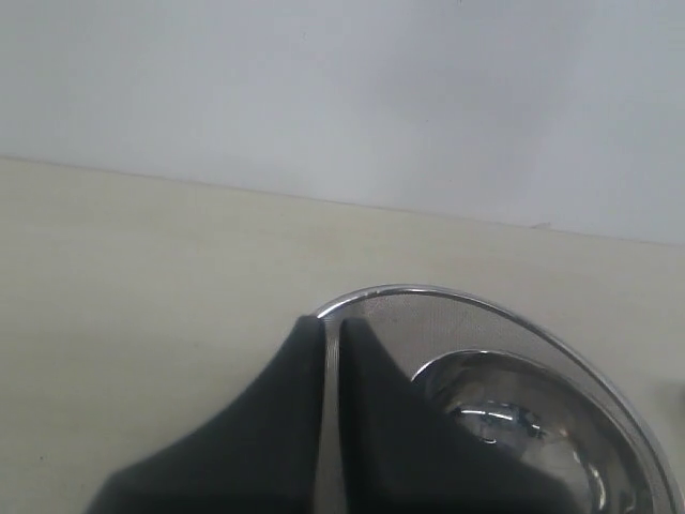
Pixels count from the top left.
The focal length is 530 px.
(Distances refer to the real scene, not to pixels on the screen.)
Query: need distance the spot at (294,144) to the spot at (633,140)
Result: 14.4in
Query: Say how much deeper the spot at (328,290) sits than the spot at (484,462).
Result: 16.8in
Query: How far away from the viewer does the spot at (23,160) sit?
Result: 23.4in
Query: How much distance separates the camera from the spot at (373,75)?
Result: 21.0in
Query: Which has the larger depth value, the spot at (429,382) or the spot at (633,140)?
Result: The spot at (633,140)
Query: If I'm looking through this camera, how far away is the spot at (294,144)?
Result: 22.8in
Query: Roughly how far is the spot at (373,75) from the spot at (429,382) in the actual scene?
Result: 13.0in
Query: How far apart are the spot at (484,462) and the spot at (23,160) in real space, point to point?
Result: 25.9in
